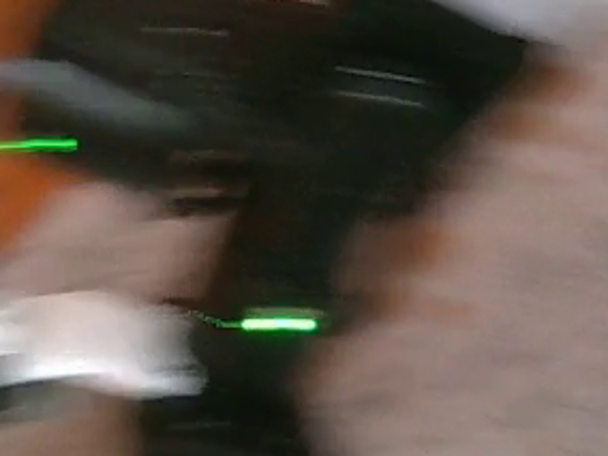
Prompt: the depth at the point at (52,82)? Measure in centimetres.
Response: 24 centimetres.

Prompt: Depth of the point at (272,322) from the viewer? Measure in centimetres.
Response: 27 centimetres.

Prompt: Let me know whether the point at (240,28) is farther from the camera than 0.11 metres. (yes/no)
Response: Yes.

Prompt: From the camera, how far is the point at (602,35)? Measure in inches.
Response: 23 inches.

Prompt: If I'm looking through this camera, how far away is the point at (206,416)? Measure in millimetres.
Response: 286 millimetres.

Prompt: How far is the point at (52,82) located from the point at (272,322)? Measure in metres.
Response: 0.10 metres.

